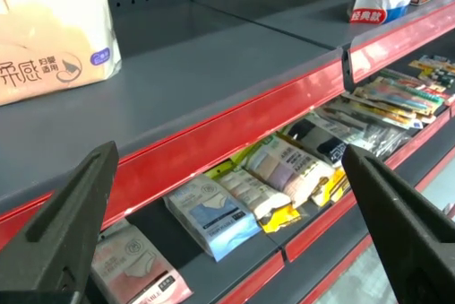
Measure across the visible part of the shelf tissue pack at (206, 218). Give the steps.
True size ≈ 12.7 cm
Edges: (189, 233), (232, 196)
Size in the image = √((232 - 189)² + (233 - 196)²) = 57 px
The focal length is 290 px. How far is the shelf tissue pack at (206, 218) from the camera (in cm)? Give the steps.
Depth = focal length × true size / size in the image = 290 × 12.7 / 57 = 64.6 cm
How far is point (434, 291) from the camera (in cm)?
7.4
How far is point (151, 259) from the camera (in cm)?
56.9
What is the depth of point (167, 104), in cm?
25.9
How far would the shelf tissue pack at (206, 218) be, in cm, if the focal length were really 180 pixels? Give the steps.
Depth = focal length × true size / size in the image = 180 × 12.7 / 57 = 40.1 cm
